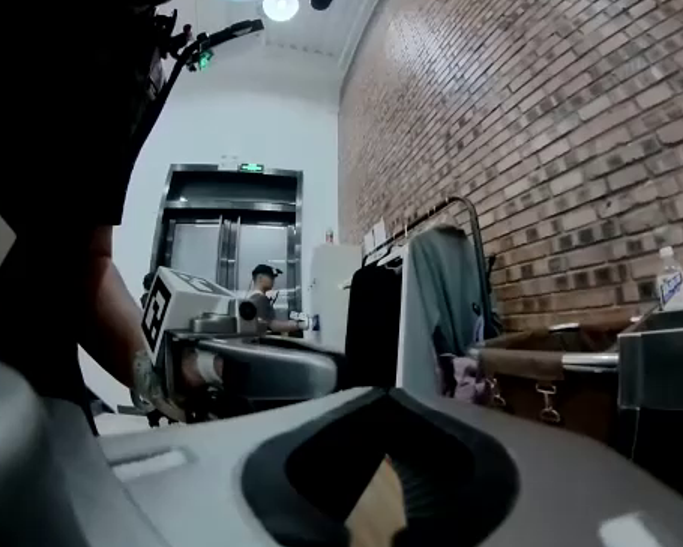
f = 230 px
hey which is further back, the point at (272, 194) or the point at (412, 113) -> The point at (272, 194)
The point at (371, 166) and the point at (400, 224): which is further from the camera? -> The point at (371, 166)
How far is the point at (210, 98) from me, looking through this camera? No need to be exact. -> Roughly 3.2 metres
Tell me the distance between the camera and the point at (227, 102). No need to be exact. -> Roughly 3.2 metres
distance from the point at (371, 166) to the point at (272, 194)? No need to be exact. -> Roughly 1.8 metres
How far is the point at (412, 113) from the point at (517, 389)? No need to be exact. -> Roughly 1.7 metres
